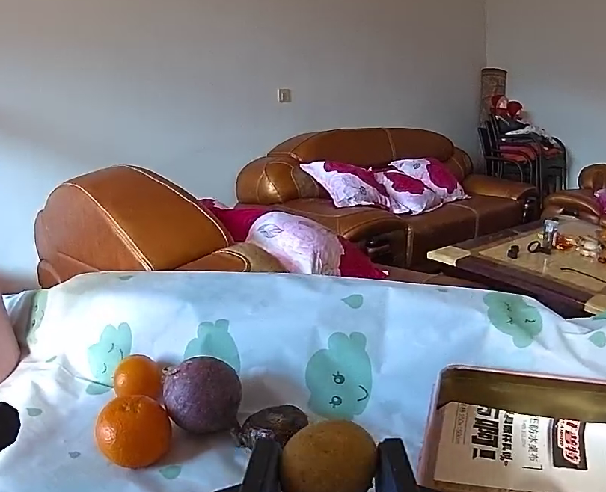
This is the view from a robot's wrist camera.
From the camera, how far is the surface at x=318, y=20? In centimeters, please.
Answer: Roughly 291.0 centimeters from the viewpoint.
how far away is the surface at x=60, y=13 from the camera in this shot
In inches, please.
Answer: 73.8 inches, roughly.
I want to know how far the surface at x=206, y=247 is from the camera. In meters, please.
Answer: About 1.196 meters from the camera.
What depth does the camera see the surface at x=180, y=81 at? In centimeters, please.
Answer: Estimated at 239.8 centimeters.
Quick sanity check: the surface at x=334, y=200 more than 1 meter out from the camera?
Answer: Yep.
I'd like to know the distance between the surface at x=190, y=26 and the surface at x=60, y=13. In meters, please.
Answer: I get 0.750 meters.
